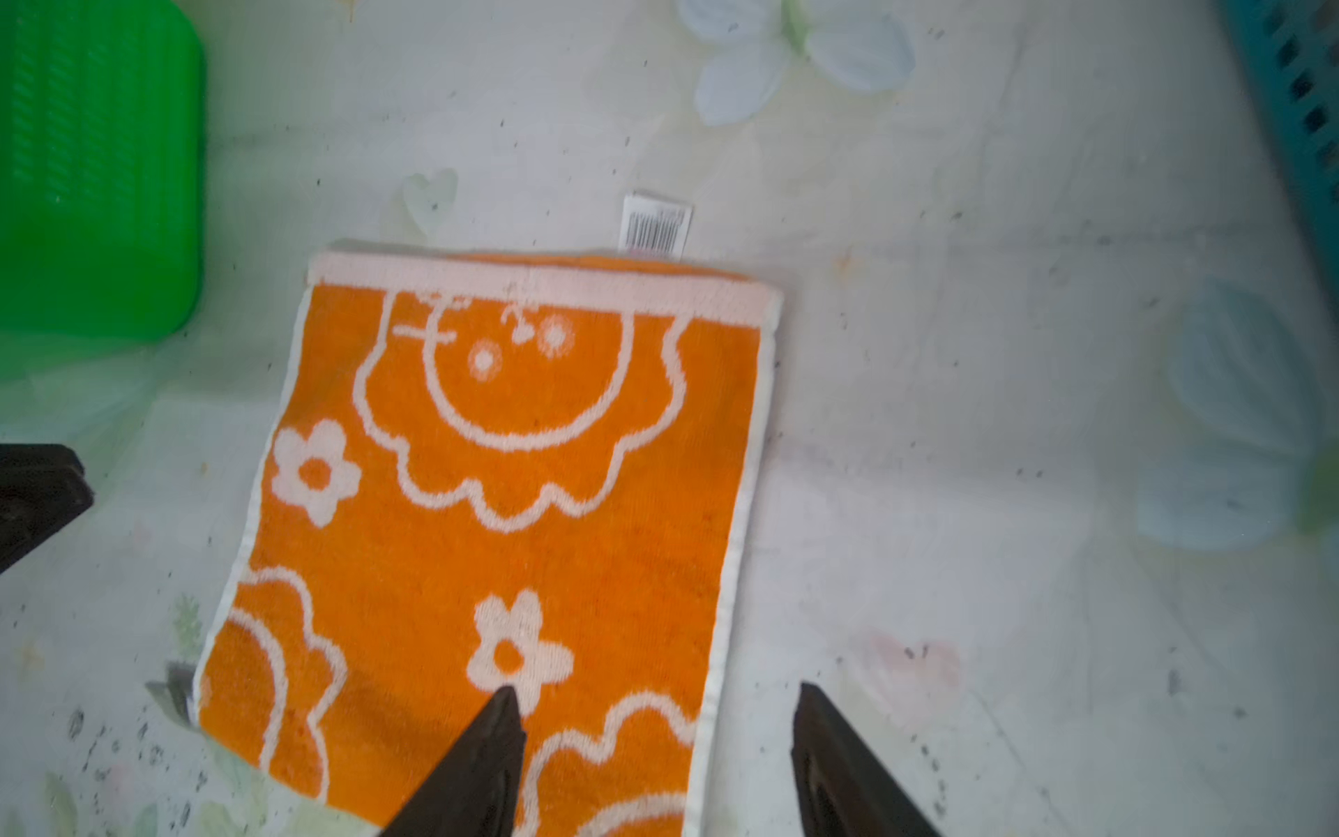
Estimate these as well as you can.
* **the barcode tag located at [653, 234] grasp width:** 3 centimetres
* **lens-to-barcode tag located at [653, 234] distance:** 21 centimetres
